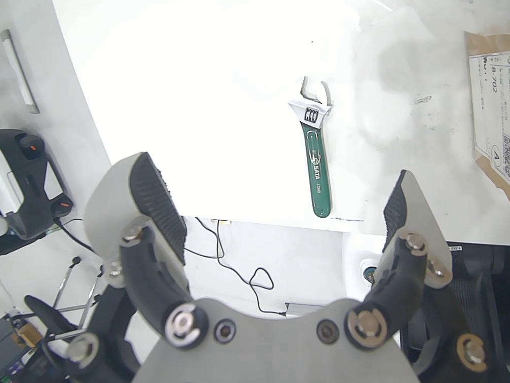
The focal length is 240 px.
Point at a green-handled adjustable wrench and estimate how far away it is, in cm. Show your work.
Position in the image: (311, 110)
Edges: (304, 77), (330, 196)
Size in the image = sqrt((330 - 304)^2 + (196 - 77)^2) = 122 px
True size: about 12.9 cm
Depth = focal length * true size / size in the image = 240 * 12.9 / 122 = 25.4 cm
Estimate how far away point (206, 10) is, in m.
0.236
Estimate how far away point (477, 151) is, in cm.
20.2
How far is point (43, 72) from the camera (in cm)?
123.4
